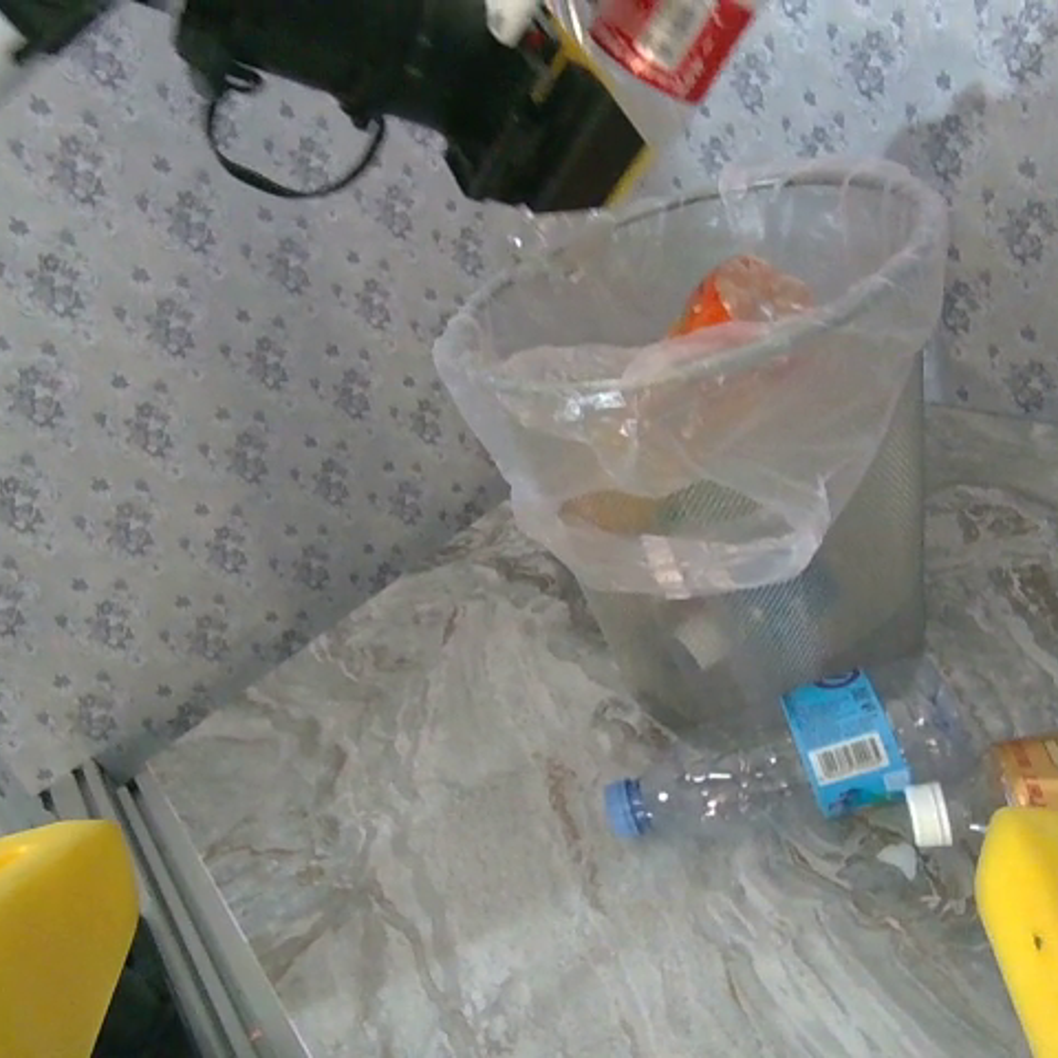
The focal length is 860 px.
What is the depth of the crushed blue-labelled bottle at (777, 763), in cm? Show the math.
True span ≈ 19.9 cm
Opposite edges: (606, 812), (960, 711)
Span in the image = √((960 − 606)² + (812 − 711)²) = 368 px
Distance = focal length × true span / span in the image = 860 × 19.9 / 368 = 46.5 cm
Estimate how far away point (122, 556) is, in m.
0.733
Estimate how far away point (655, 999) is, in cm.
43.5
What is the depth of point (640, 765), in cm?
55.8
